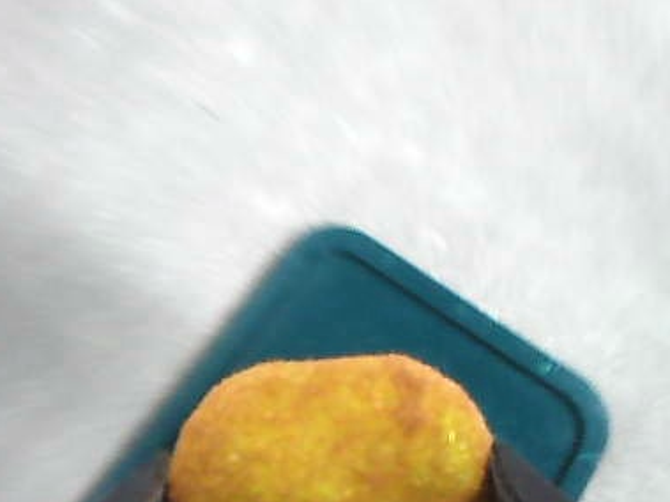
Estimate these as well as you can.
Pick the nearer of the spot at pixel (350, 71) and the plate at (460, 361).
plate at (460, 361)
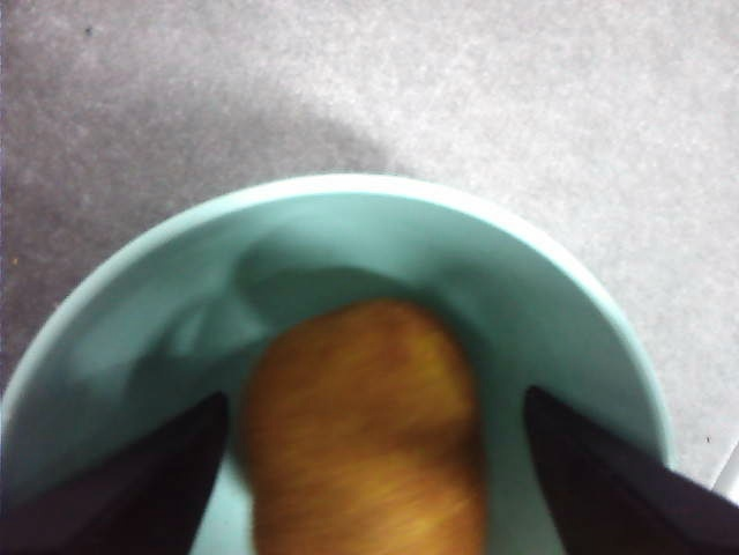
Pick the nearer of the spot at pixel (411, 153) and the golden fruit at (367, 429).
golden fruit at (367, 429)
